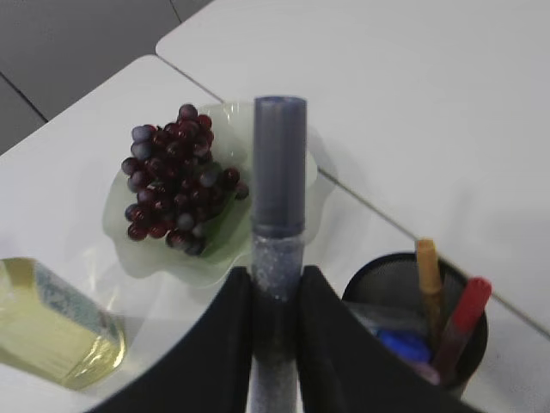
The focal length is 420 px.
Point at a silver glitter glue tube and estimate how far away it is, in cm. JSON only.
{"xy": [279, 115], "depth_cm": 9.3}
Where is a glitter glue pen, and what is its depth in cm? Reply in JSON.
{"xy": [461, 324], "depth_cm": 23.1}
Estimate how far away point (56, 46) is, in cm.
93.2
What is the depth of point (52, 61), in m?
0.945
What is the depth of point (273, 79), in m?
0.572
